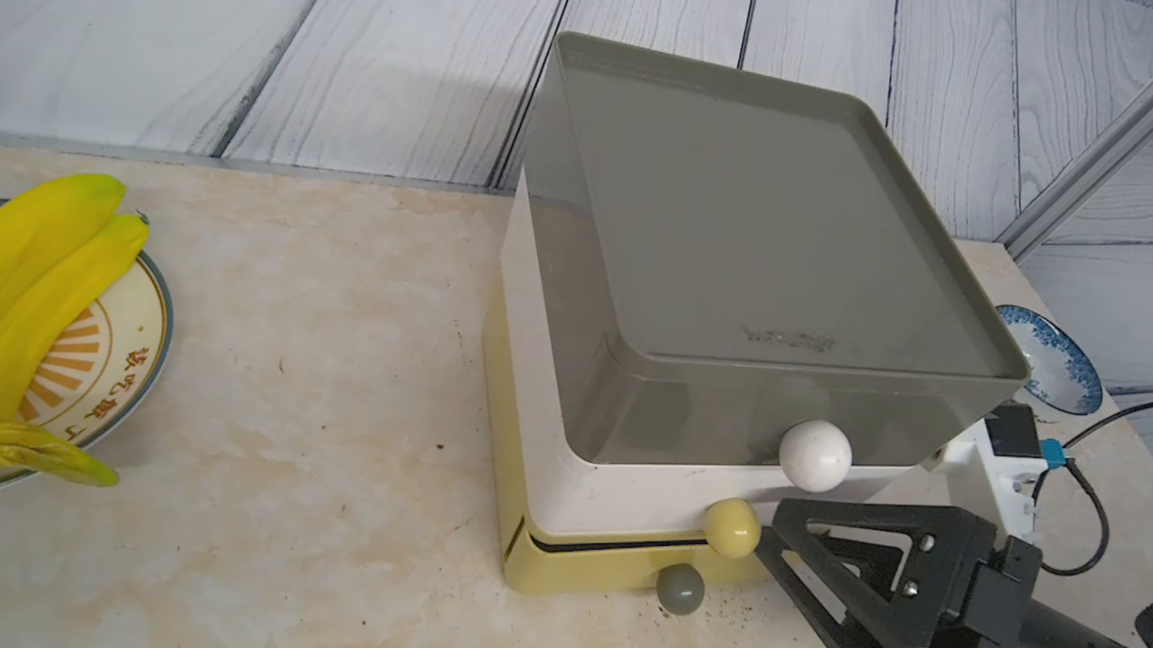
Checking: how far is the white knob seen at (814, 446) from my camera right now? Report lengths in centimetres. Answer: Approximately 26.0 cm.
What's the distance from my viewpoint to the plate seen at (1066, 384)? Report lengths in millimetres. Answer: Approximately 585 mm.
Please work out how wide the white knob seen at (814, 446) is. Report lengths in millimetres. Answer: Approximately 28 mm.
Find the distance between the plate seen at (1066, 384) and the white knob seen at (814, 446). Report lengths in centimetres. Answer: Approximately 49.0 cm.
